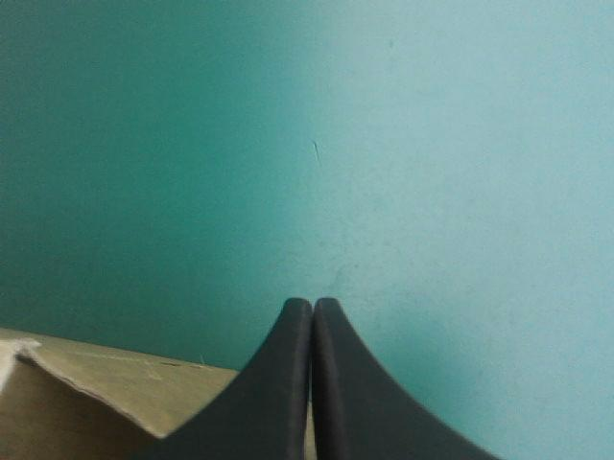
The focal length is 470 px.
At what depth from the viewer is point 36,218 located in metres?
0.35

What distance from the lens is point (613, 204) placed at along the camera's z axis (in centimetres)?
27.3

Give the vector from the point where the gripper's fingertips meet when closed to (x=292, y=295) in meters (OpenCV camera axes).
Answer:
(-0.010, 0.023, 0.174)

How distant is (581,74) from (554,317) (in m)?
0.15

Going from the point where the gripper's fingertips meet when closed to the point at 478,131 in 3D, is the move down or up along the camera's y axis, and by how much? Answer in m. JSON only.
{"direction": "up", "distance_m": 0.080}

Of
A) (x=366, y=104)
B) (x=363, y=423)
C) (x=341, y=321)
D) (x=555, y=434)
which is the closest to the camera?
(x=363, y=423)

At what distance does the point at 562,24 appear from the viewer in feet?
1.01

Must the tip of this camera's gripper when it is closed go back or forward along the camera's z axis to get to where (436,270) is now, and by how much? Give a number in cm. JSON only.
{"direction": "forward", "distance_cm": 16.0}

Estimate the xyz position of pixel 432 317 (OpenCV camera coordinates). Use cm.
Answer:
(7.3, 6.4, 27.6)

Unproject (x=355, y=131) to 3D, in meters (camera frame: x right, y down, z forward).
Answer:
(0.033, -0.051, 0.317)

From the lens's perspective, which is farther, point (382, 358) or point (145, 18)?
point (145, 18)

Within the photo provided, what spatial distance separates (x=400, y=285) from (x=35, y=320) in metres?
0.25

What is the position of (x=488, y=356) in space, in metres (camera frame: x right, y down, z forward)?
(0.101, 0.082, 0.265)

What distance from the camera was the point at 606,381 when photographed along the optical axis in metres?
0.25

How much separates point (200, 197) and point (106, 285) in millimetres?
88

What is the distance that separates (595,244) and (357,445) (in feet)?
0.85

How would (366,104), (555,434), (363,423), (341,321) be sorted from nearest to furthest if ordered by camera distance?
(363,423) → (341,321) → (555,434) → (366,104)

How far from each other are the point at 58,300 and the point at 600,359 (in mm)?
337

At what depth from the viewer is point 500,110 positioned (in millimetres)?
300

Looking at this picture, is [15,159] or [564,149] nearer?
[564,149]

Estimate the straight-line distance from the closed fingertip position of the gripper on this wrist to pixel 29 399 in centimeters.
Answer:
7.8

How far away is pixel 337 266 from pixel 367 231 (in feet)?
0.10

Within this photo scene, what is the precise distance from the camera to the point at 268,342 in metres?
0.09

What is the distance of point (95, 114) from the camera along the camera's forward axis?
1.202 feet

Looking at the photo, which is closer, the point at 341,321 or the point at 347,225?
the point at 341,321

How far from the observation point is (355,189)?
1.005ft

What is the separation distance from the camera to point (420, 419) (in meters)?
0.07
